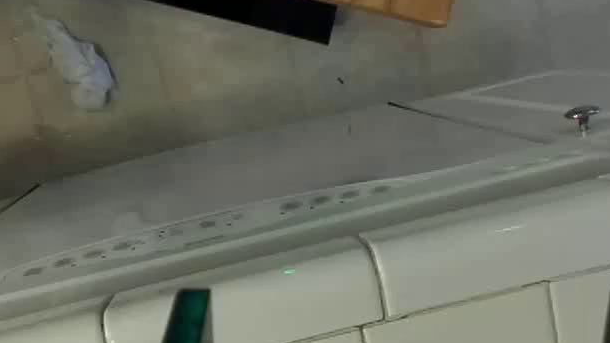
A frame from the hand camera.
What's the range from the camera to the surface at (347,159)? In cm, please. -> Roughly 77.4 cm.
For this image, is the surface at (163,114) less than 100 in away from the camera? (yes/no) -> yes
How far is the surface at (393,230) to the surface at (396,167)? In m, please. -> roughly 0.199 m
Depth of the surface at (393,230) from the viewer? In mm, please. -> It's 451 mm away.
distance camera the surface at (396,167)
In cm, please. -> Its depth is about 64.4 cm.
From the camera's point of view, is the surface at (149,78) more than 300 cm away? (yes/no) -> no
